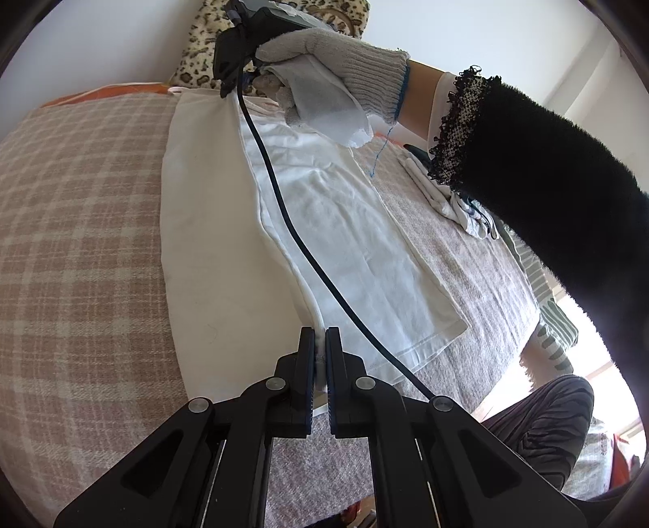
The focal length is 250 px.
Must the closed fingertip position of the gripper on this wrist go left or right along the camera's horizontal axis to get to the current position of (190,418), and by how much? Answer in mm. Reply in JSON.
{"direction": "left", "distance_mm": 38}

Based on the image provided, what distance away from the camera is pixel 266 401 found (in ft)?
0.227

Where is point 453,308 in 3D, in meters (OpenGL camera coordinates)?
(0.149, -0.044, -0.249)

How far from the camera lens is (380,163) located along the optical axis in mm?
444

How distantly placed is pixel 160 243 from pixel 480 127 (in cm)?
23.8

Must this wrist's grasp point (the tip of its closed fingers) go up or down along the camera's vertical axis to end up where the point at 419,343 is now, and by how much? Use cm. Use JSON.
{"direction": "down", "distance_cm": 3.4}

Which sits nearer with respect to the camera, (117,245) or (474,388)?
(117,245)

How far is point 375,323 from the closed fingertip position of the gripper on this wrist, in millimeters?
84

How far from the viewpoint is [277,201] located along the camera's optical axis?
236mm

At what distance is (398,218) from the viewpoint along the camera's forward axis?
0.336 metres

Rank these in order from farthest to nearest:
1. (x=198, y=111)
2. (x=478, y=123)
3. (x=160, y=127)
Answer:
(x=198, y=111) > (x=160, y=127) > (x=478, y=123)

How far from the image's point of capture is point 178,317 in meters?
0.138

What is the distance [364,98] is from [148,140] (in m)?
0.246

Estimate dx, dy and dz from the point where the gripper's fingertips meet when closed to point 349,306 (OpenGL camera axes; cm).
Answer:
(2.4, 0.5, -6.9)

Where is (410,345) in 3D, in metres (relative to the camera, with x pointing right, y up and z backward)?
(0.081, -0.067, -0.206)

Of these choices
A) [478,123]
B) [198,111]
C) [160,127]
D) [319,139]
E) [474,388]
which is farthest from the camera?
[319,139]

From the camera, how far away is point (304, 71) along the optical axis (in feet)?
0.523

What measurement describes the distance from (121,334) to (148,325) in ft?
0.066

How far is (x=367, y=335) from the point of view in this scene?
18.9 cm

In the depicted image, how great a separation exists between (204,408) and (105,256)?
14.8 cm

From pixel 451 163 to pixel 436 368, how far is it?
0.597 feet

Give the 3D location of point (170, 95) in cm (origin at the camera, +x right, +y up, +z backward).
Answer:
(-26.2, 30.5, -30.0)

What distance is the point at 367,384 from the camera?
7.6 cm

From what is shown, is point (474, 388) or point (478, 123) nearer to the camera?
point (478, 123)

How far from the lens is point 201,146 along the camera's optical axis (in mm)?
231

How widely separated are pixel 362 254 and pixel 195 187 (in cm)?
17.4

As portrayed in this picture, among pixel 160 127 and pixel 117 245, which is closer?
pixel 117 245
